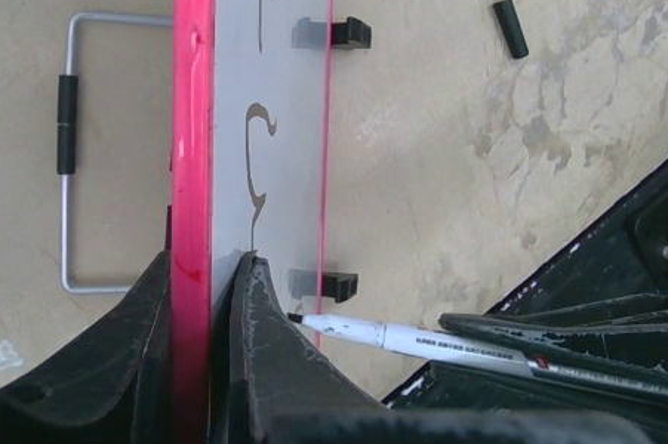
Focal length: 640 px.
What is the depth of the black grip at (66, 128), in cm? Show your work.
Physical size ~ 5.3 cm
Edges: (65, 174), (68, 74)
Size in the image = sqrt((68 - 65)**2 + (174 - 74)**2) = 100 px
Depth = focal length * physical size / size in the image = 640 * 5.3 / 100 = 33.9 cm
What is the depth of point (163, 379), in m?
0.097
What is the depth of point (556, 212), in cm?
45.8
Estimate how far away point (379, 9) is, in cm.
39.8
